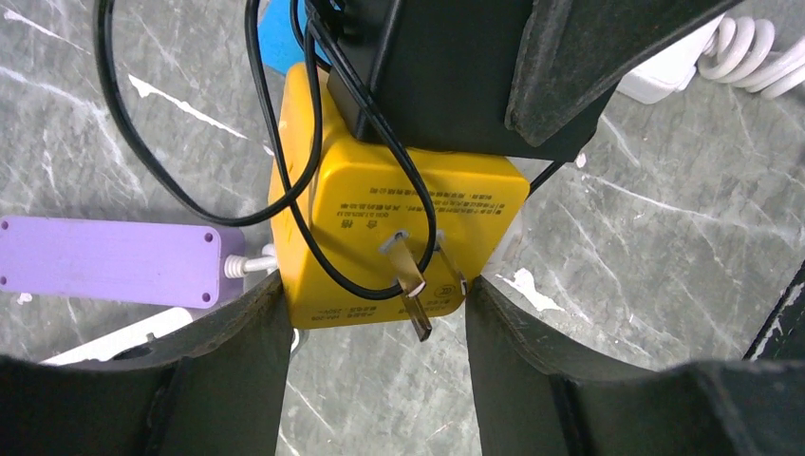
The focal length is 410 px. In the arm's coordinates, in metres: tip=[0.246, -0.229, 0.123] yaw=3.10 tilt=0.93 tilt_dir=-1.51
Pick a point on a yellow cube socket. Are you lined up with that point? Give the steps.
Yellow cube socket: at (359, 201)
Going straight down, the gripper lands at: (384, 278)
Gap right in the picture ≈ 0.003 m
Gap up in the picture ≈ 0.022 m
Picture right, in the arm's axes = (cos(yaw), sin(yaw)) = (cos(3.10), sin(3.10)) = (-0.999, 0.042)
Picture up, in the arm's axes = (-sin(yaw), cos(yaw)) = (-0.042, -0.999)
Move = gap right × picture right + gap up × picture up = 0.003 × (-0.999, 0.042) + 0.022 × (-0.042, -0.999) = (-0.004, -0.022) m
Goal = tip + move = (0.246, -0.229) + (-0.004, -0.022) = (0.242, -0.251) m
Length of the move = √((-0.004)² + (-0.022)²) = 0.022 m
Lined up (within 0.02 m)? 0.022 ≥ 0.02, so no
